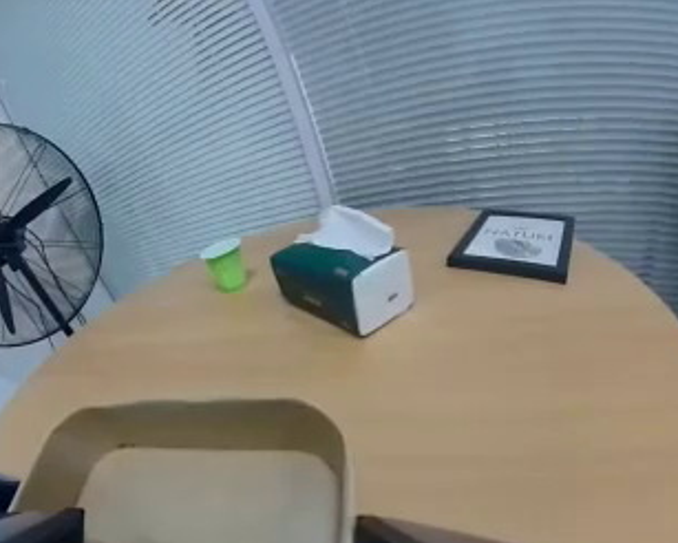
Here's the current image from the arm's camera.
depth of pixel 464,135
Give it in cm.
~77.8 cm

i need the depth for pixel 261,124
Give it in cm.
~84.3 cm

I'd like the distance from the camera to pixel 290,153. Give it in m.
~0.866 m

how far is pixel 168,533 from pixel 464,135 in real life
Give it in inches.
~34.1 in

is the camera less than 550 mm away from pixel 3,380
no

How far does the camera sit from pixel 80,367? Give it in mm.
~431 mm

